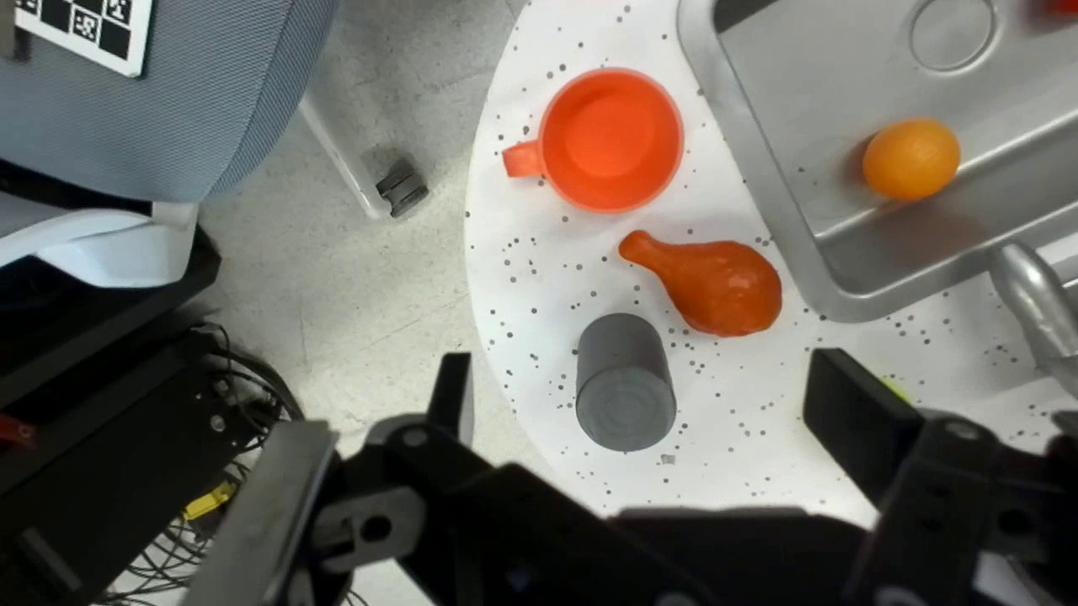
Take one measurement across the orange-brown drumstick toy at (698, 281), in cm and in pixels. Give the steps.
Physical size ~ 4.0 cm
Edge pixels: (694, 328), (703, 243)
Apparent size = sqrt((703 - 694)**2 + (328 - 243)**2) = 85 px
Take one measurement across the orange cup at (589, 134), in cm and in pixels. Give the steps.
Physical size ~ 5.8 cm
Edge pixels: (552, 100), (656, 196)
Apparent size = sqrt((656 - 552)**2 + (196 - 100)**2) = 142 px
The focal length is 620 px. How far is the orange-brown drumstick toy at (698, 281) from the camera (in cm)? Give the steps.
Depth = focal length * physical size / apparent size = 620 * 4.0 / 85 = 29.2 cm
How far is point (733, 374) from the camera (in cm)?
32.4
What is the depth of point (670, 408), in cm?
26.5
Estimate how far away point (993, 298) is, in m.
0.291
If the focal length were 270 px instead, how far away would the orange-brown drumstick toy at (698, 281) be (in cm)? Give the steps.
Depth = focal length * physical size / apparent size = 270 * 4.0 / 85 = 12.7 cm
